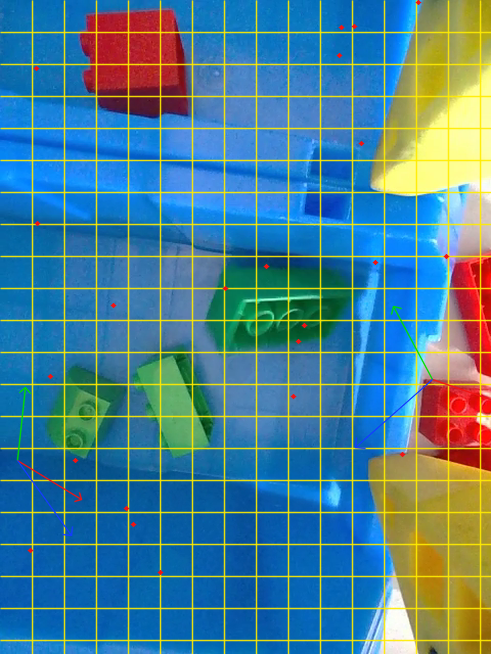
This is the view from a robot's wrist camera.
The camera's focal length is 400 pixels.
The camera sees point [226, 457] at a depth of 227 mm.
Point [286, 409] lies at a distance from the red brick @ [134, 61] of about 185 mm.
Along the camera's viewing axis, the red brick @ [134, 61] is 177 mm out.
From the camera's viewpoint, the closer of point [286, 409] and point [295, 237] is point [295, 237].
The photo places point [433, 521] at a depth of 64 mm.
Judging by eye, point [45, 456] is 223 mm from the camera.
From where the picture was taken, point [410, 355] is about 169 mm away.
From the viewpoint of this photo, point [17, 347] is 217 mm away.
